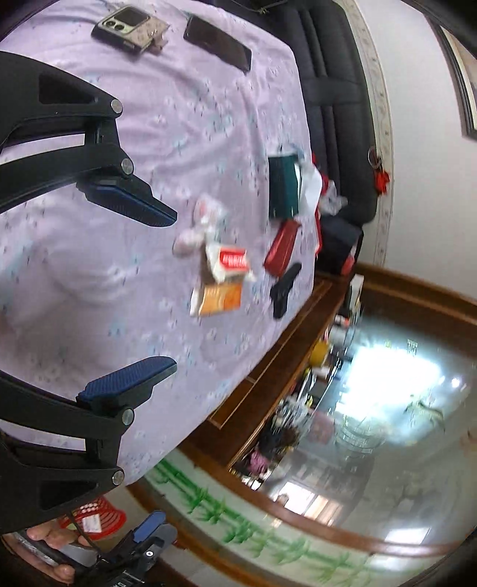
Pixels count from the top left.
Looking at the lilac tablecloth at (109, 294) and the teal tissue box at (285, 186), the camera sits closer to the lilac tablecloth.
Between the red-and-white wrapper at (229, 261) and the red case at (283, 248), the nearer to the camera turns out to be the red-and-white wrapper.
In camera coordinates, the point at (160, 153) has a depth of 251 mm.
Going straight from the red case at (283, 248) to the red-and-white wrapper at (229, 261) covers 219 mm.
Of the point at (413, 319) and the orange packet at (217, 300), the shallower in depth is the orange packet at (217, 300).
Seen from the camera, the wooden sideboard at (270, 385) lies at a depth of 750 mm.
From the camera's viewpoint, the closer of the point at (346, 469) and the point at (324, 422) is the point at (346, 469).
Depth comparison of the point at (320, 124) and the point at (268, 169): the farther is the point at (320, 124).
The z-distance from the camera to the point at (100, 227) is 225 mm.
